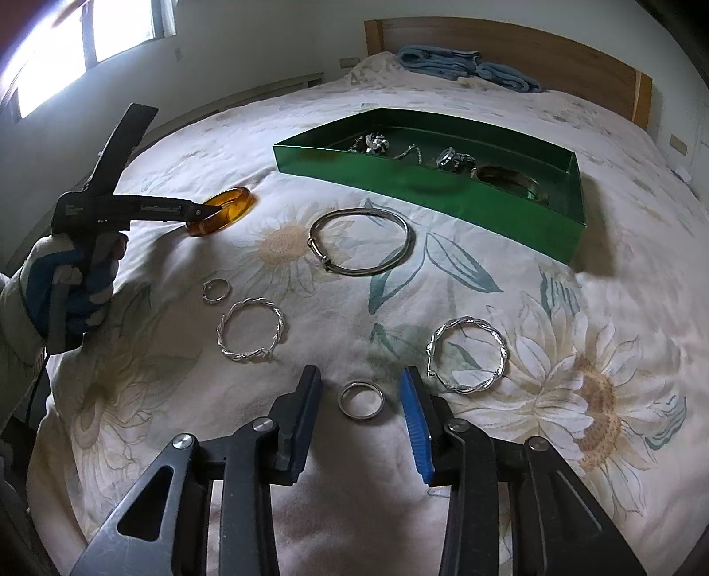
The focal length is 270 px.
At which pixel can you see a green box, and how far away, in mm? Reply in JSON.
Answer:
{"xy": [398, 177], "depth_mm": 194}

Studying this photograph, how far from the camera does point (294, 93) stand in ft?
2.959

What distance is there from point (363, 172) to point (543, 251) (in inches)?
6.01

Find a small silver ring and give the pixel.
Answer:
[360,416]

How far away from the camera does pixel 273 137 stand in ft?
1.308

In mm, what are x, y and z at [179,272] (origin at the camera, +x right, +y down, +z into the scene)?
(-142, -23, 179)

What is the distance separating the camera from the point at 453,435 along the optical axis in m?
0.070

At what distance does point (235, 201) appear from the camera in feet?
0.732

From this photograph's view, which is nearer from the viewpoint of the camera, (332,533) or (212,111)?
(332,533)

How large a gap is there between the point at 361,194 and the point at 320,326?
0.432 ft

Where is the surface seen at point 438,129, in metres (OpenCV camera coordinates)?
(0.112, -0.251, 0.329)

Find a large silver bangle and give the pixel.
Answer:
(327, 260)

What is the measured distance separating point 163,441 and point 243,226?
0.171m

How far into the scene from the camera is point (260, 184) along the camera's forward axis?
259 mm

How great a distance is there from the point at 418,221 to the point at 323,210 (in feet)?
0.241

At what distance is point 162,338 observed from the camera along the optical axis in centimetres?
13.8

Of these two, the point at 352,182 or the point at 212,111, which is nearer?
the point at 352,182

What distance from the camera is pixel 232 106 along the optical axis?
119.3cm

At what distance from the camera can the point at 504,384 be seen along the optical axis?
0.342 ft

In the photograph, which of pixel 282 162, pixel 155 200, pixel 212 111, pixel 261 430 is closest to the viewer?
pixel 261 430
